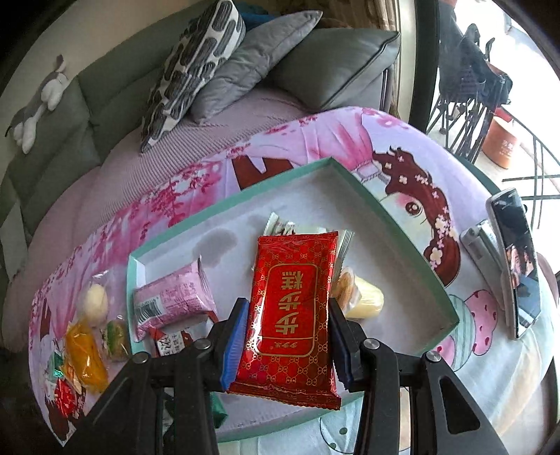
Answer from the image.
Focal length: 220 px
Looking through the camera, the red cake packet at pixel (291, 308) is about 4.4 inches away.
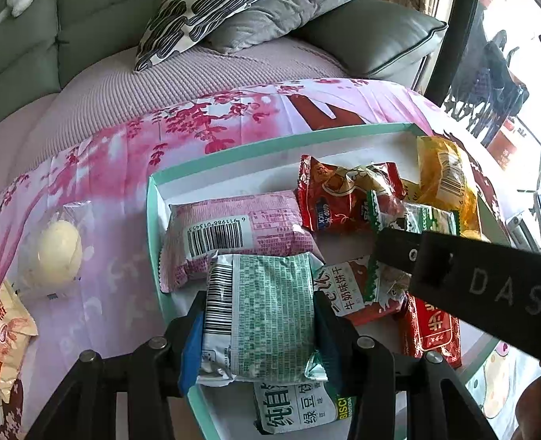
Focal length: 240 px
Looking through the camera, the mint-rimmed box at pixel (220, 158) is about 7.3 inches away.
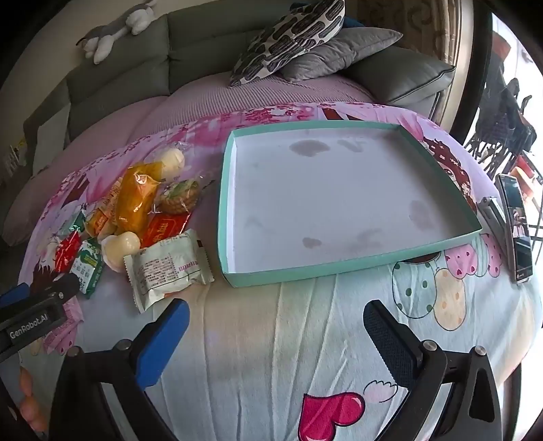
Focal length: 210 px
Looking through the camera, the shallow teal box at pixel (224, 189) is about 8.7 inches away.
